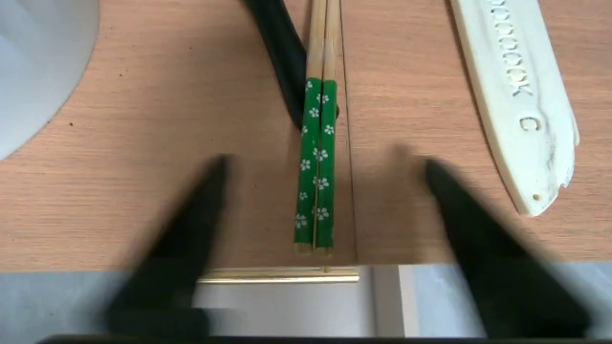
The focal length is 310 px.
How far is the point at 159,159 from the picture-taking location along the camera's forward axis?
0.494 ft

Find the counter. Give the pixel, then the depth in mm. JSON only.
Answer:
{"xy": [143, 191], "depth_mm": 145}

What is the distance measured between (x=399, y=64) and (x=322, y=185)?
93mm

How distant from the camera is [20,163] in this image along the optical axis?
14.6cm

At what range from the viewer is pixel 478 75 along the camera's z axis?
0.534 feet

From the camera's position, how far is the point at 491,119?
15.5 cm

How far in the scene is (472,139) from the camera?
16.1 centimetres

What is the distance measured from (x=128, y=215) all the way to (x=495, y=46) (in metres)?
0.21

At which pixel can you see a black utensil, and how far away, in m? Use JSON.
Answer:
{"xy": [277, 57], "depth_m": 0.160}

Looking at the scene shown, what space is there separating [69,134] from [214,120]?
70mm

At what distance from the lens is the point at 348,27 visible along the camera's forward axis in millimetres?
185

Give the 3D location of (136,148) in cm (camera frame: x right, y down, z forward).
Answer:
(-8.2, -1.1, 15.2)

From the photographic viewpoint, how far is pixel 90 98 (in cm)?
15.8

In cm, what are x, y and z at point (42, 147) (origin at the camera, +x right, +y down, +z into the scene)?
(-12.6, -1.1, 14.9)

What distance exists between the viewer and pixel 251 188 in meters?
0.15

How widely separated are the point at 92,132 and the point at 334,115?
0.390ft
